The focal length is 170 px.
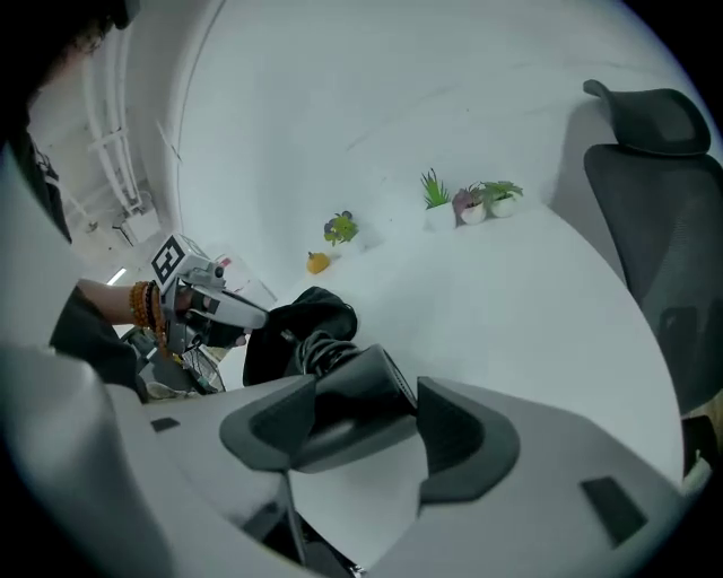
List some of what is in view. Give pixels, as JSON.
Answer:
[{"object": "dark hair dryer", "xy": [349, 401]}]

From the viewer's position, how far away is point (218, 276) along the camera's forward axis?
215 millimetres

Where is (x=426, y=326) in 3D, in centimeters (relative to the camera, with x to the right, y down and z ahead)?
(7.9, 4.3, 20.3)

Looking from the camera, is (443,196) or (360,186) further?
(360,186)

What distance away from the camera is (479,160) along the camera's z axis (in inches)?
11.48

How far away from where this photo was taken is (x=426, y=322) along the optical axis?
0.686 ft

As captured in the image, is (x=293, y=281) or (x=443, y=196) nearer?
(x=443, y=196)

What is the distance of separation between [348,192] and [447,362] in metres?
0.544

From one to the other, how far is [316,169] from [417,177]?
0.333 meters

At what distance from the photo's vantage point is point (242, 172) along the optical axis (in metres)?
0.616

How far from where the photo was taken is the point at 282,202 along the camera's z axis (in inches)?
25.53

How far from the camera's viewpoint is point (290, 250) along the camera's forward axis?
2.770ft

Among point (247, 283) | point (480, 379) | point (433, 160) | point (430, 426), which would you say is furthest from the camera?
point (247, 283)

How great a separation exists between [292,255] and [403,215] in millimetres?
647

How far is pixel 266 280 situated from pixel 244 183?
30.85 inches

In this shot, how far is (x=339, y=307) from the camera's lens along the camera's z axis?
244 millimetres

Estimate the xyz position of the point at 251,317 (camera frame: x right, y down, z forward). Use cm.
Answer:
(-13.8, 3.1, 18.6)

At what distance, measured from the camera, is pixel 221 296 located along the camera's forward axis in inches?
7.08
